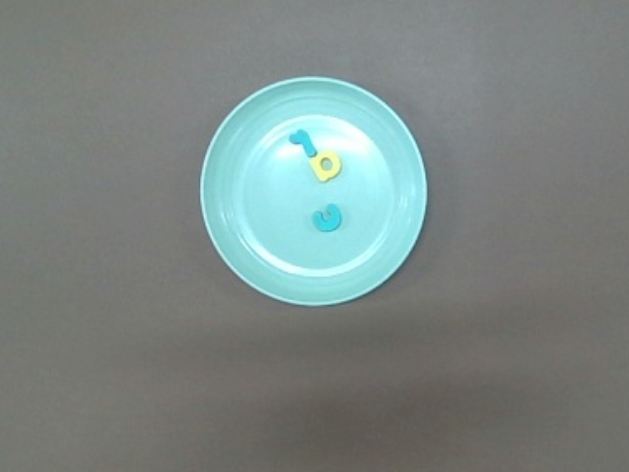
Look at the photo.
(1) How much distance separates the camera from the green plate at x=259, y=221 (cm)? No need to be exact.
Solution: Approximately 59 cm.
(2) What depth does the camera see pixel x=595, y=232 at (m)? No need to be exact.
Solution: Somewhere near 0.57 m.
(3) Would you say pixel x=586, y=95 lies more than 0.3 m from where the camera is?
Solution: yes
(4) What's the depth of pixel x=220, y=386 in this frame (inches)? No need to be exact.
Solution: It's about 24 in away.
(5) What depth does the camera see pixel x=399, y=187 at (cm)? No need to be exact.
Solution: Roughly 57 cm from the viewpoint.
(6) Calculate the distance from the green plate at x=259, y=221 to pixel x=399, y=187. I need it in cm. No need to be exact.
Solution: That's roughly 13 cm.
